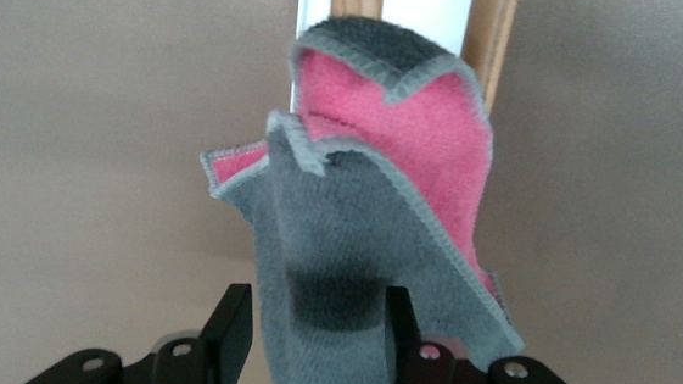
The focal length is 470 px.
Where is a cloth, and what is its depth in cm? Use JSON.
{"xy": [367, 216], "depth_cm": 14.0}
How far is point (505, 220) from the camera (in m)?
0.294
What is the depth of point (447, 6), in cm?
25.1
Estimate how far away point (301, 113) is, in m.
0.138
